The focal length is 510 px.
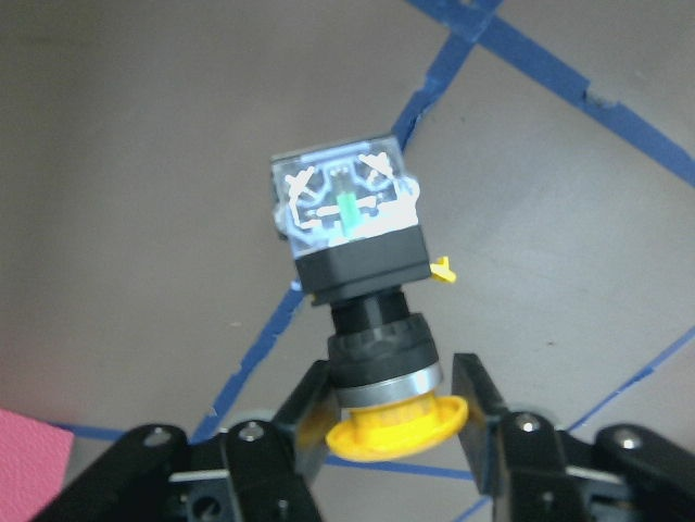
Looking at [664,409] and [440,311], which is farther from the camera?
[664,409]

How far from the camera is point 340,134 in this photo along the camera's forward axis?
7.01 inches

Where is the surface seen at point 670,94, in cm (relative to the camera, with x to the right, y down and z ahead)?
(12.2, -6.4, 19.6)

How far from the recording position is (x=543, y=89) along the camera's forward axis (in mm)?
183

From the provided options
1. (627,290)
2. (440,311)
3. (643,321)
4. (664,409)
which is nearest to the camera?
(440,311)

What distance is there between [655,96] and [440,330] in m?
0.138

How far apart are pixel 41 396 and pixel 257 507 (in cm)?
19.7

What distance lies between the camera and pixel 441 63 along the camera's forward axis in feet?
0.555

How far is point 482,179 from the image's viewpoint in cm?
20.3

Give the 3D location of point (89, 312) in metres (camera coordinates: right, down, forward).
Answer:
(-0.108, 0.022, 0.205)

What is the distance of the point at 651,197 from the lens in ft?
0.753

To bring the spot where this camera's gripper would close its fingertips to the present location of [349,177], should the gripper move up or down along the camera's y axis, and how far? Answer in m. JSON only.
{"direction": "up", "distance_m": 0.058}

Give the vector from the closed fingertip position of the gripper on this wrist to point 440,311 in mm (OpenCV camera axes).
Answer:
(30, -13, 91)

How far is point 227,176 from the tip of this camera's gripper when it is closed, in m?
0.091

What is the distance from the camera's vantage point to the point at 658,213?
23.8cm

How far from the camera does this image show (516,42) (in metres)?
0.170

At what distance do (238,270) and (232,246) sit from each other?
1.3cm

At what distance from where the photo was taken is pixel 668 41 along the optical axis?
0.594ft

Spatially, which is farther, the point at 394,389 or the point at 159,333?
the point at 159,333

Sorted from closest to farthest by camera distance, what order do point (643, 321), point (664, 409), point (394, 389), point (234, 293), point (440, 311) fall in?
point (394, 389)
point (234, 293)
point (440, 311)
point (643, 321)
point (664, 409)

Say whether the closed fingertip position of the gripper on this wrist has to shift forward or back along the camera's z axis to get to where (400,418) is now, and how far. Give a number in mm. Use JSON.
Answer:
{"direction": "back", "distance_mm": 37}

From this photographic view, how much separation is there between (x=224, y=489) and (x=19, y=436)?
0.168 meters

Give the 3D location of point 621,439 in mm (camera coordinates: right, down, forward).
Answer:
(54, 37, 103)

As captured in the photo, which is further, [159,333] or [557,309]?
[557,309]

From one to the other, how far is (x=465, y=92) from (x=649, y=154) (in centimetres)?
9.4

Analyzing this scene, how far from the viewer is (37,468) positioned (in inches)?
8.45

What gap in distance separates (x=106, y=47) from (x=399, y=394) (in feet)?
0.415
